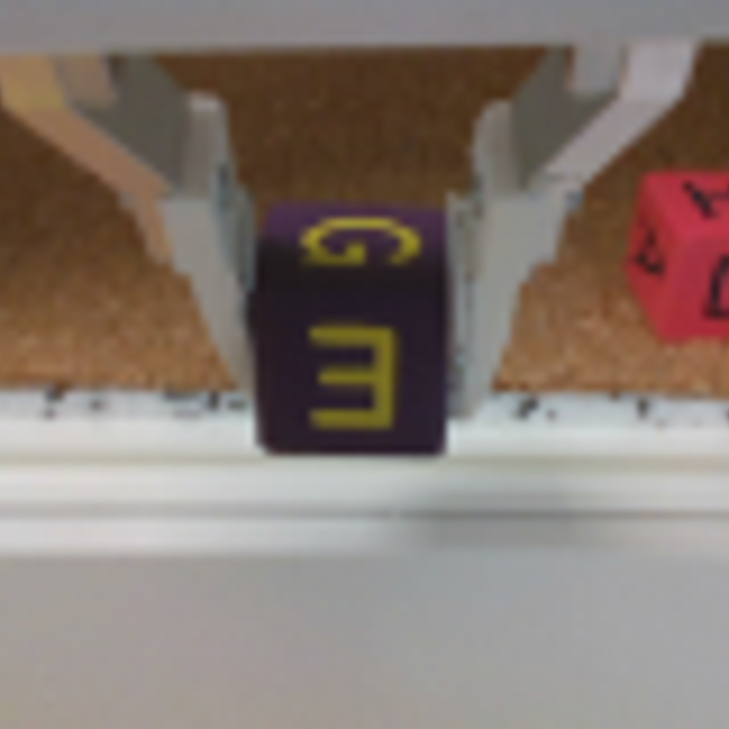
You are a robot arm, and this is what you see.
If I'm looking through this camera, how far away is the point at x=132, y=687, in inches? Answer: 9.3
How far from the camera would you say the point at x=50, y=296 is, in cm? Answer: 29.2
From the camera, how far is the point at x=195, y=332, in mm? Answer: 278
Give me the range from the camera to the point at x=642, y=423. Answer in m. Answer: 0.267
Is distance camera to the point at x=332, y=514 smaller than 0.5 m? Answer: Yes
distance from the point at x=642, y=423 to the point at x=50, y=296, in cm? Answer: 17.8
